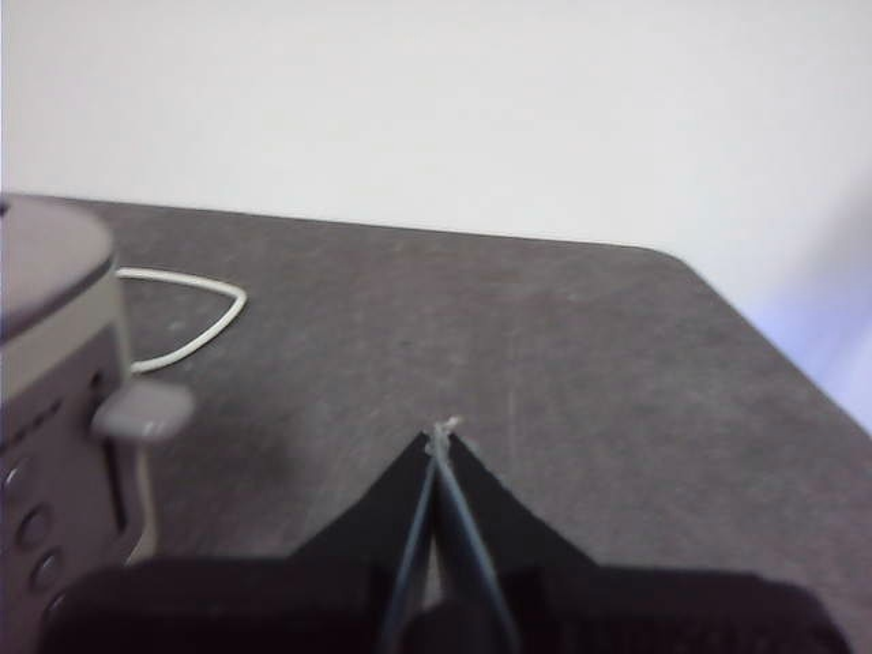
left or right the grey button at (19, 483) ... left
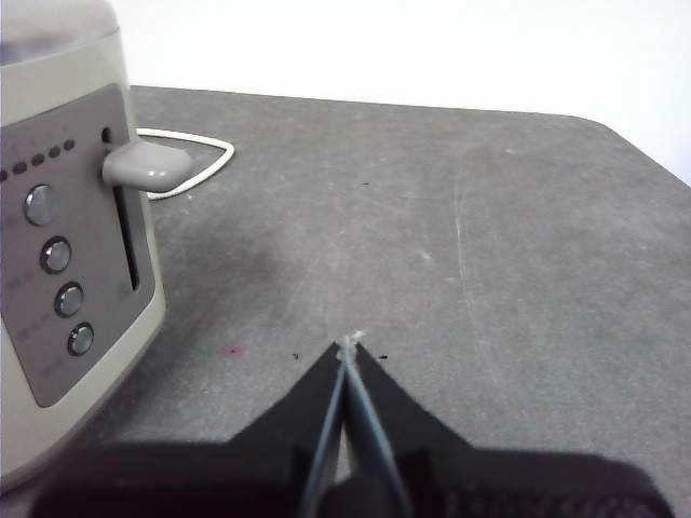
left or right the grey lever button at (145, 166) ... left
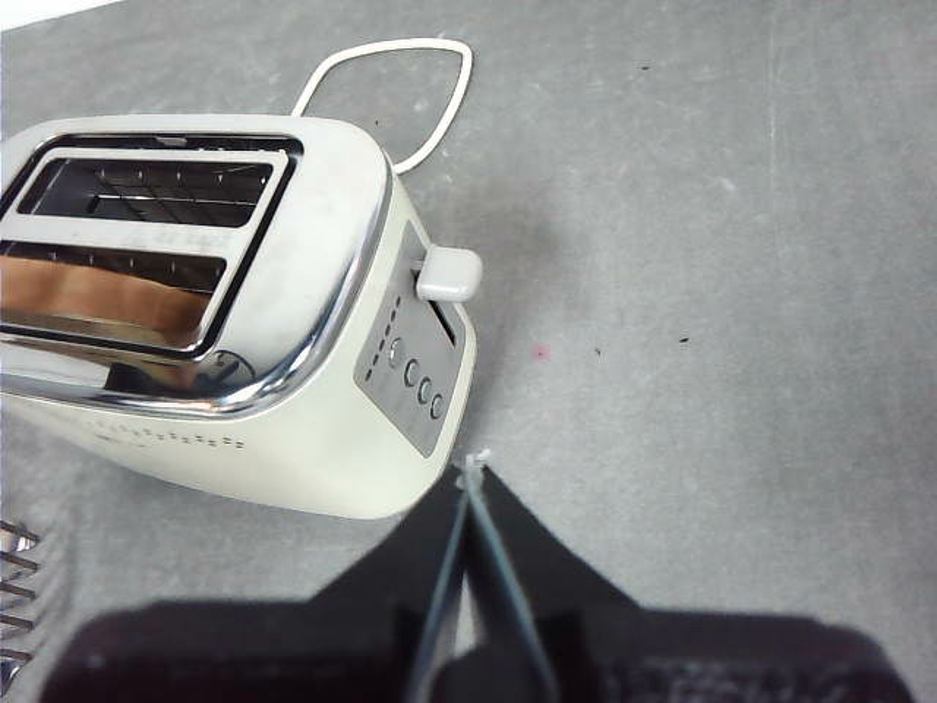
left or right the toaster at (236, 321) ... left
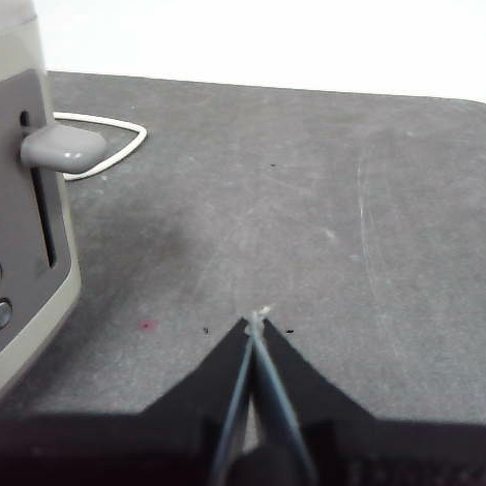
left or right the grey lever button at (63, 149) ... left
